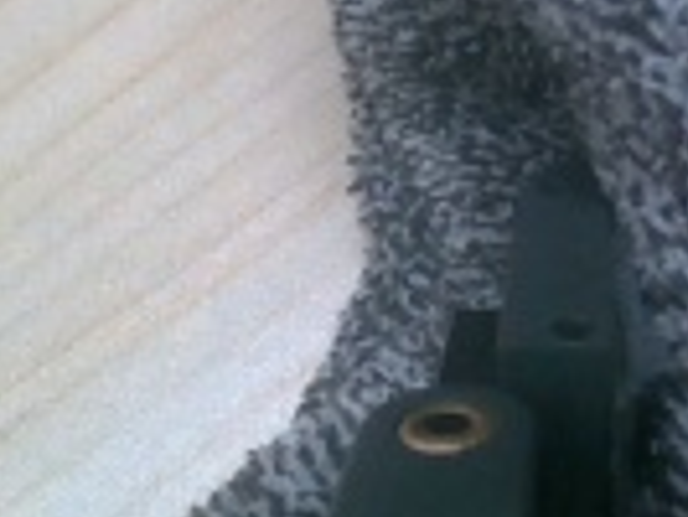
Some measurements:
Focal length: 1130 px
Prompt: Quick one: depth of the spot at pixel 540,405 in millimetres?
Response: The spot at pixel 540,405 has a depth from the camera of 70mm.

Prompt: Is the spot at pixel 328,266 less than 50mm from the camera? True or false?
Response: False

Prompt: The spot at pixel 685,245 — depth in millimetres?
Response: The depth of the spot at pixel 685,245 is 75mm.

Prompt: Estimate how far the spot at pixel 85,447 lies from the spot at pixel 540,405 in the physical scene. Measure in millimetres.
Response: Taking depth into account, the spot at pixel 540,405 and the spot at pixel 85,447 are 69mm apart.

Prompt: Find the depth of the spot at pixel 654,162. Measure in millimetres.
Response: The spot at pixel 654,162 appears at a camera distance of 76mm.

